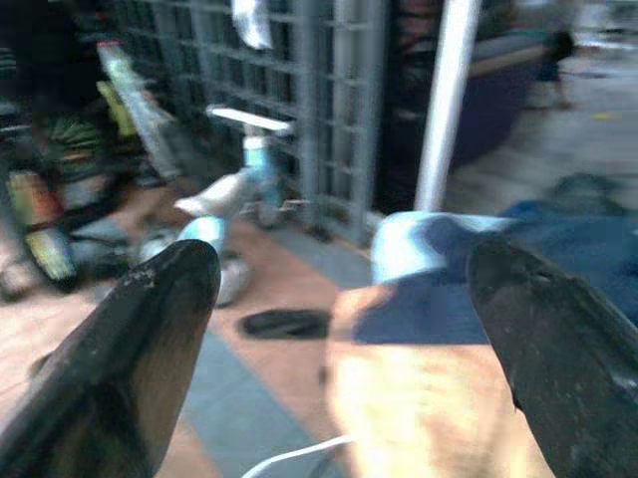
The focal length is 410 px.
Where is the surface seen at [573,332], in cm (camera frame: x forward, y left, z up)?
(6.5, -4.0, -1.5)

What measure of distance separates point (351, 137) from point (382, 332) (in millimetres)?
906

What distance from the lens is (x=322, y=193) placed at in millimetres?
1293

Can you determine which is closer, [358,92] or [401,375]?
[401,375]

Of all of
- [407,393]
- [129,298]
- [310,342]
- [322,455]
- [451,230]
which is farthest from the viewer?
[310,342]

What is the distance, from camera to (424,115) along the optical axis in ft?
3.647

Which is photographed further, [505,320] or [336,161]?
[336,161]

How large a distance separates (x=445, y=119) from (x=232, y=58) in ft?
2.324

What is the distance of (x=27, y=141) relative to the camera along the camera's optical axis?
1.136 meters

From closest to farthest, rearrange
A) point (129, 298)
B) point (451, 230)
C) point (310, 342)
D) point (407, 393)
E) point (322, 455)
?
1. point (129, 298)
2. point (407, 393)
3. point (451, 230)
4. point (322, 455)
5. point (310, 342)

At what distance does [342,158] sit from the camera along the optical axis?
119.1cm

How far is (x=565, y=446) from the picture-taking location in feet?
0.220

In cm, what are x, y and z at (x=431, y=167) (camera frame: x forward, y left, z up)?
(111.1, -29.9, 20.1)

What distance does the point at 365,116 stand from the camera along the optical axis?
3.436 ft

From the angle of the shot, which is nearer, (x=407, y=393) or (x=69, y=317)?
(x=407, y=393)

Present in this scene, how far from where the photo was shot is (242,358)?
1.005m

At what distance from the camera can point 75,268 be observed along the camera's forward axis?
117.7 centimetres

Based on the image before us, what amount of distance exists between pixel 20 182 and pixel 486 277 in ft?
4.297

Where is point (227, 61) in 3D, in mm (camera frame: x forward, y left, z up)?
(1308, 308, 585)

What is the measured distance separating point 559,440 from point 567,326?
0.020m

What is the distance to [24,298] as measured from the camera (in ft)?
3.782

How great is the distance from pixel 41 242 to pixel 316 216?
31.14 inches

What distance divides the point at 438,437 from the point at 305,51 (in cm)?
102.9
